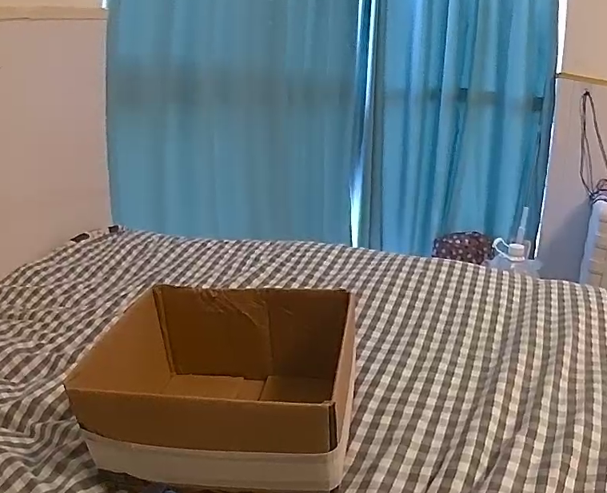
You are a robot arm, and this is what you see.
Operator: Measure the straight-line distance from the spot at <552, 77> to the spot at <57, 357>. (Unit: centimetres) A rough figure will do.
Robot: 217 centimetres.
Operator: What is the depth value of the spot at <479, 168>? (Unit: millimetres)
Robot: 2230 millimetres.
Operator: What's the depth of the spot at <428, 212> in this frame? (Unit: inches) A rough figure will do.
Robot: 93 inches.
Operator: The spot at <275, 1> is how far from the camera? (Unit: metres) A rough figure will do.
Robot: 1.53 metres.
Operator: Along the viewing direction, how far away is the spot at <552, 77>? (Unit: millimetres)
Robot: 1943 millimetres.
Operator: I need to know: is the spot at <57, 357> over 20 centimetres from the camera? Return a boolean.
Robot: True
